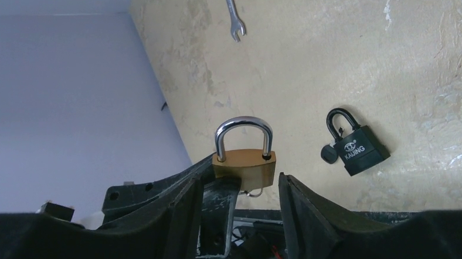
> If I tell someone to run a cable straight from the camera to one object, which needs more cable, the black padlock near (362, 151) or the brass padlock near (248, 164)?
the black padlock
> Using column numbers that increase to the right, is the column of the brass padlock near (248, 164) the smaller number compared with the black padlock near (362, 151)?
yes
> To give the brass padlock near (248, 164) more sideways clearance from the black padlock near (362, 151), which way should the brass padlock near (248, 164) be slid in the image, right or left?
left
